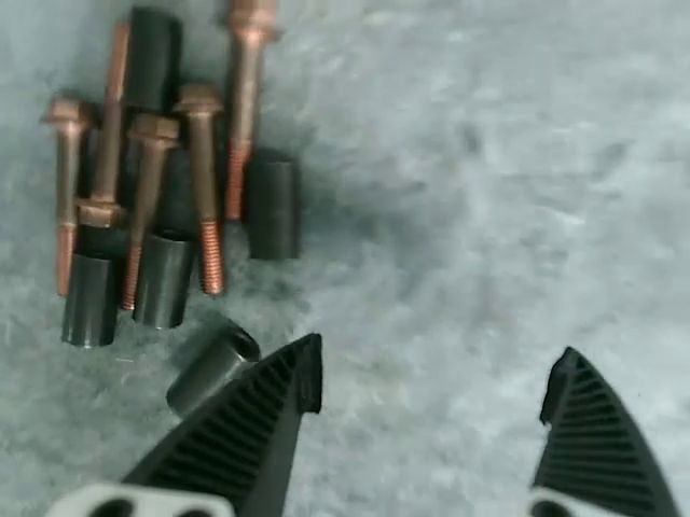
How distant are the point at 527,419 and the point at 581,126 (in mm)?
106

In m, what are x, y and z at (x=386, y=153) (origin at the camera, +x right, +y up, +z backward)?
(0.011, 0.039, -0.178)

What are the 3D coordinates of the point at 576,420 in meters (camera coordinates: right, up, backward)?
(0.042, -0.031, -0.094)

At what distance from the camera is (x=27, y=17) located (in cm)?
19.0

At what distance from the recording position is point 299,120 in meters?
0.180

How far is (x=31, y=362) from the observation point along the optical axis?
0.199 metres

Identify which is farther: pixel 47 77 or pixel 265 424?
pixel 47 77

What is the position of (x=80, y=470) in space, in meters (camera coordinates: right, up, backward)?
(-0.114, -0.087, -0.201)

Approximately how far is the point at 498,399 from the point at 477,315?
3.2 centimetres

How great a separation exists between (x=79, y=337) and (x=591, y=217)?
0.192 metres

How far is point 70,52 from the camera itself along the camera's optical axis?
7.44 inches

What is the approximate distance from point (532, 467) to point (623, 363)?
5.0cm

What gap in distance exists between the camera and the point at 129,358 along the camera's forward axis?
0.637ft

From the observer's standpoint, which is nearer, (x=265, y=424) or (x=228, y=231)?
(x=265, y=424)

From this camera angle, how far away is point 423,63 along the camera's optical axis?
174mm

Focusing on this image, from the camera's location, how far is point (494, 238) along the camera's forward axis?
175 millimetres

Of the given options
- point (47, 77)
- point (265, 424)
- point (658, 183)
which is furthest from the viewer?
point (47, 77)

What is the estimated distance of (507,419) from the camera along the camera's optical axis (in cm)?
18.0

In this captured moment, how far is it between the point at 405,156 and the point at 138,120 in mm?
97

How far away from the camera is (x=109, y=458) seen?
7.82 inches

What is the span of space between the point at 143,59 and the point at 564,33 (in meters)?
0.148

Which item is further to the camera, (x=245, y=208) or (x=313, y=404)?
(x=245, y=208)

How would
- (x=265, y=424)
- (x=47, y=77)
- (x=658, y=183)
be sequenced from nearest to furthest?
1. (x=265, y=424)
2. (x=658, y=183)
3. (x=47, y=77)
